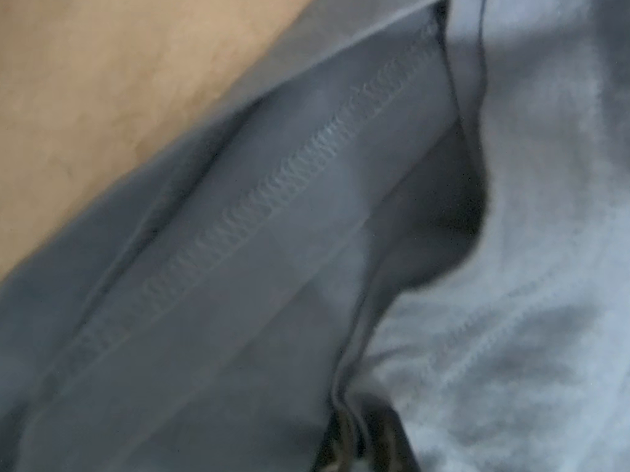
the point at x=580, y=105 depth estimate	0.08 m
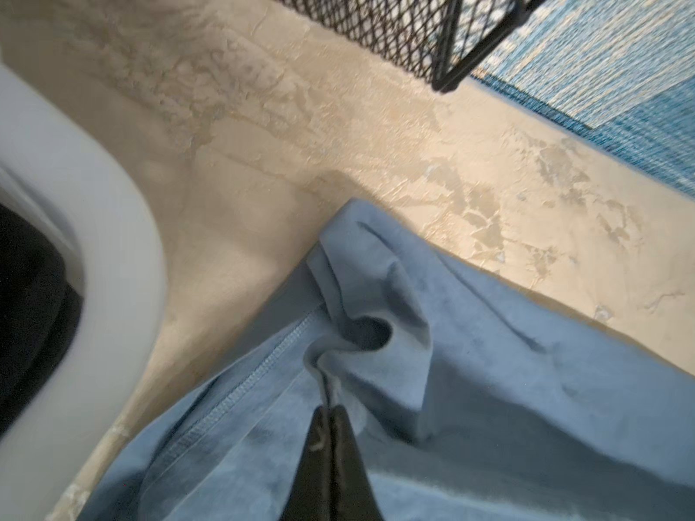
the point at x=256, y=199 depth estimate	0.17 m
